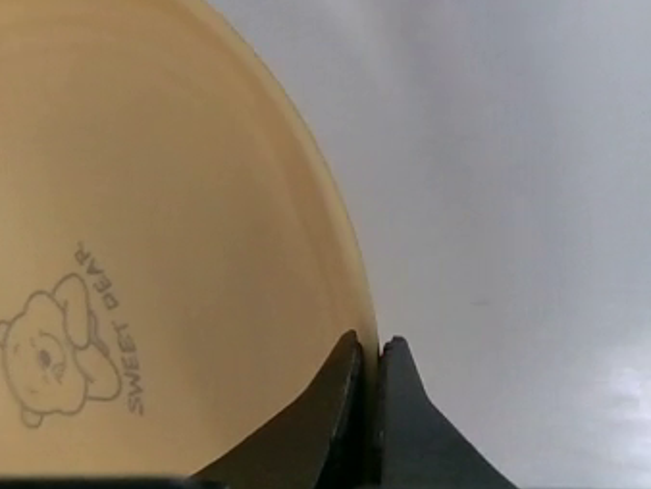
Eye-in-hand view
> Judge whether the surface at (51,193) lies more than 40 cm away from the camera. Reply YES or NO.
NO.
> For this image, determine the depth of the surface at (349,83).
25.1 cm.
> Which object lies further away from the lens, the surface at (551,245) or the surface at (203,116)?
The surface at (551,245).
